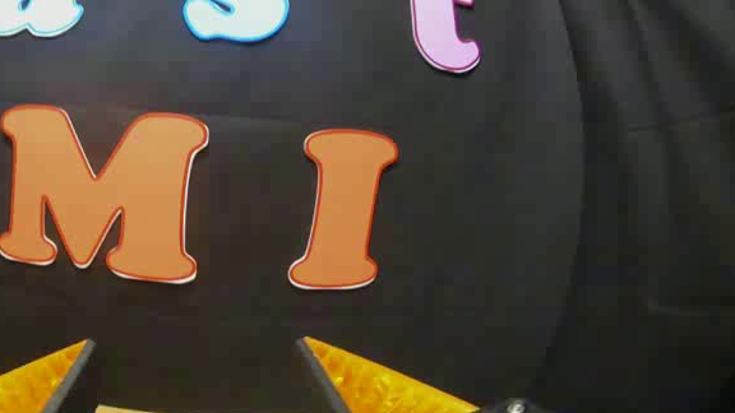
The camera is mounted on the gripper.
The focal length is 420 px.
Operator: Does the point at (174, 269) fall at a range of less than 120 centimetres from the camera?
Robot: yep
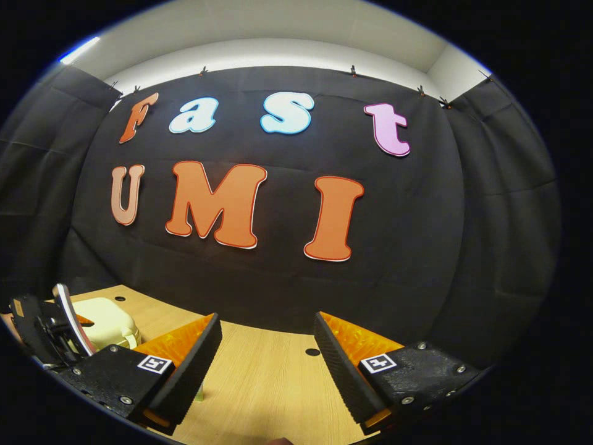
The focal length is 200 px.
Operator: Does the point at (210, 227) fall at a range of less than 26 centimetres from the camera?
Robot: nope
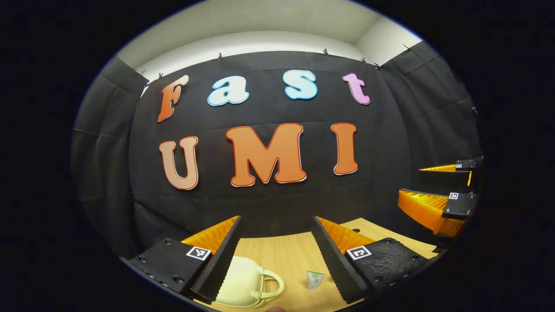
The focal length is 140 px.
Operator: Does the wooden table at (282, 253) fall at a range of less than 70 centimetres from the camera?
Robot: yep
